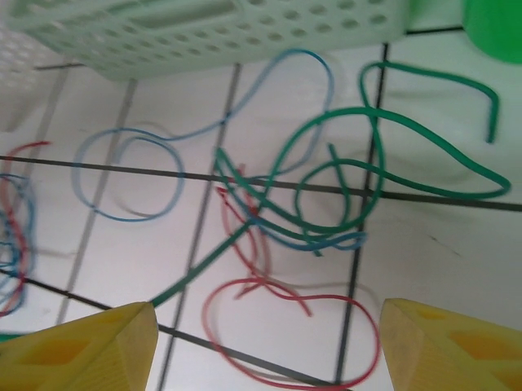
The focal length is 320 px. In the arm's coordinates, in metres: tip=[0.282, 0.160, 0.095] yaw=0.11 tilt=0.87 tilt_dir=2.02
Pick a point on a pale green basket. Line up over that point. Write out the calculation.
Pale green basket: pixel (124, 38)
Going straight down, the gripper lands at: (327, 314)
Gap right in the picture ≈ -0.107 m
Gap up in the picture ≈ 0.175 m
Picture right, in the arm's axes = (cos(yaw), sin(yaw)) = (cos(0.11), sin(0.11)) = (0.994, 0.110)
Picture up, in the arm's axes = (-sin(yaw), cos(yaw)) = (-0.110, 0.994)
Move = gap right × picture right + gap up × picture up = -0.107 × (0.994, 0.110) + 0.175 × (-0.110, 0.994) = (-0.126, 0.162) m
Goal = tip + move = (0.282, 0.160) + (-0.126, 0.162) = (0.156, 0.322) m
Length of the move = √((-0.126)² + 0.162²) = 0.205 m
Already lined up (within 0.02 m)? 0.205 ≥ 0.02, so no
